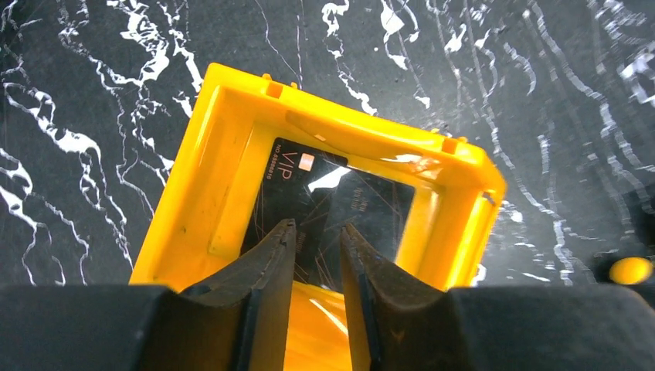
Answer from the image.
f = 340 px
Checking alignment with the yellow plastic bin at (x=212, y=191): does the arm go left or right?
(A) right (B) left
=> B
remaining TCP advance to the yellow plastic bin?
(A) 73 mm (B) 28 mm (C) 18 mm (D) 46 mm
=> D
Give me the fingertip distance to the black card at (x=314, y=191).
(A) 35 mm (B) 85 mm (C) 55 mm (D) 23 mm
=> B
